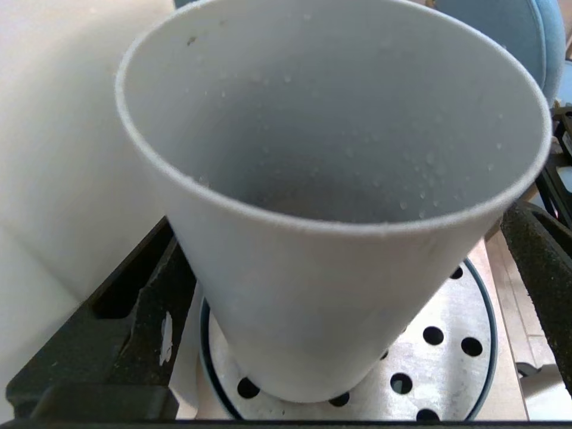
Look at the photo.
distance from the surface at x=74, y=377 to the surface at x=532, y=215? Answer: about 11.2 centimeters
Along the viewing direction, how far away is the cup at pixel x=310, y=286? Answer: about 5.5 centimeters
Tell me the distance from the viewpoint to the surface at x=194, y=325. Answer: about 16.0 centimeters
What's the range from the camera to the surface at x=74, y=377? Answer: about 6.7 centimeters
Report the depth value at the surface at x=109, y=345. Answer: about 7.2 centimeters
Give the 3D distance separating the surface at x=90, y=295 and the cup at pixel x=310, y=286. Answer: about 5.9 centimeters
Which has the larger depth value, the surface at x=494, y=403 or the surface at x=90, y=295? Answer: the surface at x=494, y=403
